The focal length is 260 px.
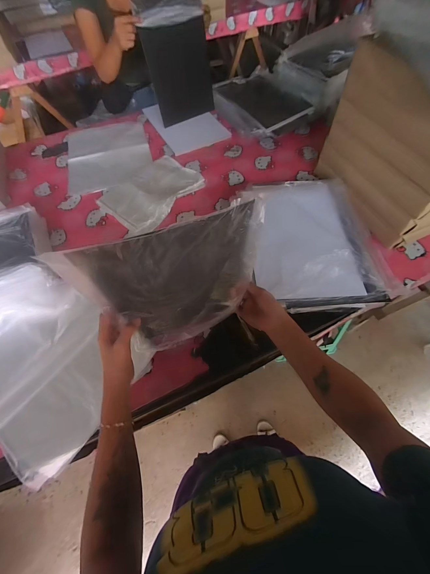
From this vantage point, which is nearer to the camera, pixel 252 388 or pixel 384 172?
pixel 384 172

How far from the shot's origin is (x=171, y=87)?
3.556 feet

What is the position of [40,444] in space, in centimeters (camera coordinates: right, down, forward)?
(-36.8, 33.4, 55.0)

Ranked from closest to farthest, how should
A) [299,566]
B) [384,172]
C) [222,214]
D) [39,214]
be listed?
[299,566] → [222,214] → [384,172] → [39,214]

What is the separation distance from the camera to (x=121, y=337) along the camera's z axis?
0.44m

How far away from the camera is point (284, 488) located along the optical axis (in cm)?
26.5

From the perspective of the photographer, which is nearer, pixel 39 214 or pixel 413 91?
pixel 413 91

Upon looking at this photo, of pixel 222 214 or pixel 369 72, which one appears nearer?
pixel 222 214

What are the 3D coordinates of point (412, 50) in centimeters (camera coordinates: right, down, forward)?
(39.0, -46.6, 51.3)

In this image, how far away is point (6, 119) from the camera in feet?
6.80

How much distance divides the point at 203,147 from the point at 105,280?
0.91 meters

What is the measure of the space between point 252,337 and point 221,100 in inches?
43.26

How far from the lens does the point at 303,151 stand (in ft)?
3.45

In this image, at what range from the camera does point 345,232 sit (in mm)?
693

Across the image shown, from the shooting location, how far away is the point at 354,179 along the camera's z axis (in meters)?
0.79

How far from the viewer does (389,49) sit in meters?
0.56

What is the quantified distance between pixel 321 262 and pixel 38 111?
258.7 cm

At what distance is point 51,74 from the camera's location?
1.76m

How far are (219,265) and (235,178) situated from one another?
62.0 centimetres

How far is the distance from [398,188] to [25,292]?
1016 millimetres

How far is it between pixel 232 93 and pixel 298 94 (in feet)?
0.97

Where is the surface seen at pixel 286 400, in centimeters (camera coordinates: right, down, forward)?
(39.5, 62.1, 143.1)

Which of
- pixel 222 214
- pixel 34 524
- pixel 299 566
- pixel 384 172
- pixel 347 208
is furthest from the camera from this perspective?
pixel 34 524
